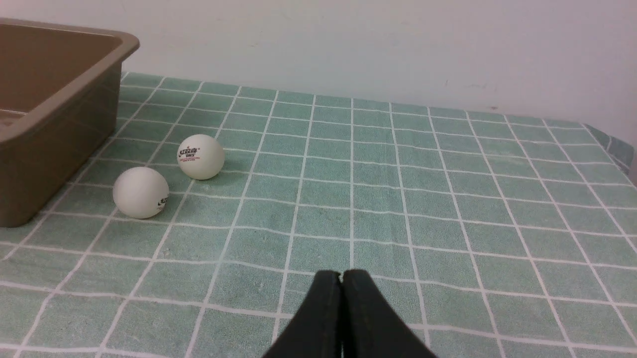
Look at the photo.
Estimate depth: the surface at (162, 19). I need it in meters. 0.538 m
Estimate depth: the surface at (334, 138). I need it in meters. 0.488 m
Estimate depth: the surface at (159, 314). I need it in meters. 0.284 m
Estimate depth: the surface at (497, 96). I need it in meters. 0.566 m
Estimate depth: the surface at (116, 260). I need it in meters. 0.321 m
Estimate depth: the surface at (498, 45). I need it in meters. 0.529 m
